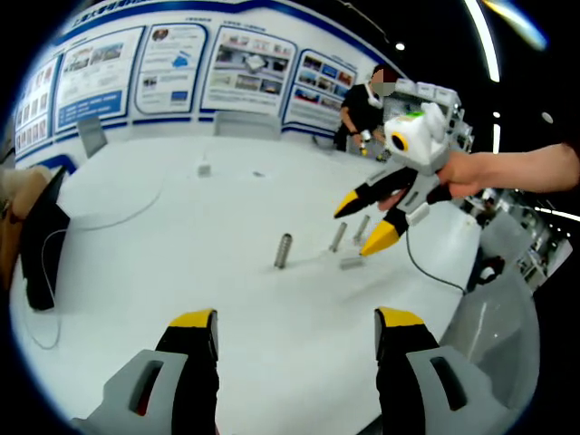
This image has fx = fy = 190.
In the depth comparison of the spot at pixel 283,105 and the spot at pixel 178,323, the closer one is the spot at pixel 178,323.
When the spot at pixel 336,80 and the spot at pixel 277,285 are compared by camera distance, the farther is the spot at pixel 336,80.
The camera sees the spot at pixel 187,238 at a depth of 272 mm.
From the look of it, the spot at pixel 300,269 is 282 mm from the camera.
The scene depth at the spot at pixel 292,114 is 2146 mm.
